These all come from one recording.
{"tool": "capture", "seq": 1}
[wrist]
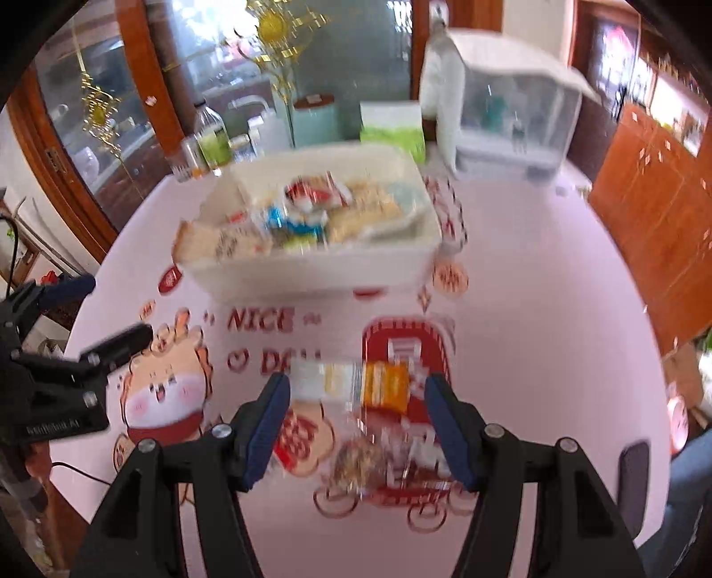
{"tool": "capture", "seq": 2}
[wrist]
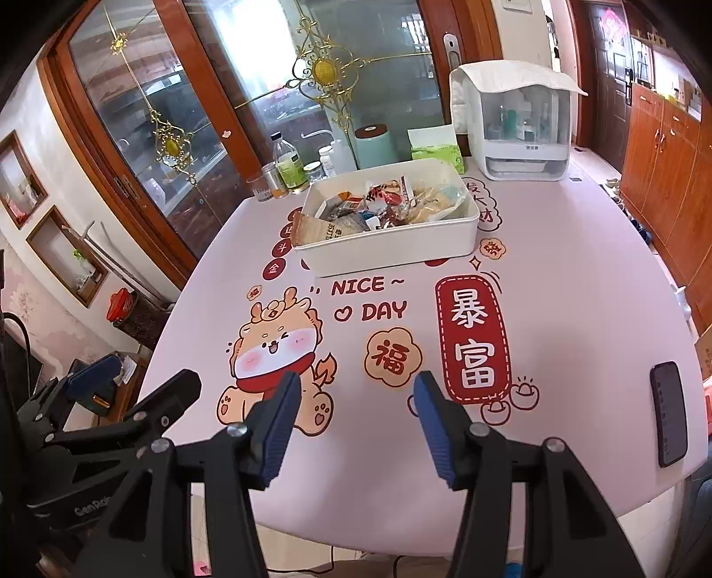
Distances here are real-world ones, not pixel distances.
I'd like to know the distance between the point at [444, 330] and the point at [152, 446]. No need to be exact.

Around 36 cm.

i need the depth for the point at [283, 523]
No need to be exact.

Around 25 cm.

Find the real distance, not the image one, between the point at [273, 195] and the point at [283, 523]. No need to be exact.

Around 82 cm.

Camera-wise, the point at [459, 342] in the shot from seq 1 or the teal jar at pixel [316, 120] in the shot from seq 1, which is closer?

The point at [459, 342] in the shot from seq 1.

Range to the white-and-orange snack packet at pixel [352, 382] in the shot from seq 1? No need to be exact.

Around 26 cm.

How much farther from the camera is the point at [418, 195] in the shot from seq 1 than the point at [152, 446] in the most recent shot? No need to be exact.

25 cm.

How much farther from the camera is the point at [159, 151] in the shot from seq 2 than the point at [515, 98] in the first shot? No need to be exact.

41 cm.

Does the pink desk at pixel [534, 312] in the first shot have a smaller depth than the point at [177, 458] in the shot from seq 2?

No.

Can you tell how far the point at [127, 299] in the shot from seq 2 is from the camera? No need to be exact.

Around 106 cm.

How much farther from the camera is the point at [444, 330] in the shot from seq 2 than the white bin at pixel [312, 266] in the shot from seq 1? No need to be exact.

8 cm.

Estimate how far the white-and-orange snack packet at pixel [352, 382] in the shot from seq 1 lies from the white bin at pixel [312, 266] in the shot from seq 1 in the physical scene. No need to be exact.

Around 13 cm.

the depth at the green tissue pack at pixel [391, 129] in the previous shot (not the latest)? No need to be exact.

Around 45 cm.

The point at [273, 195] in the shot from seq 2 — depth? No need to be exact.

Around 76 cm.

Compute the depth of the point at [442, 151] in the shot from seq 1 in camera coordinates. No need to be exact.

Around 47 cm.

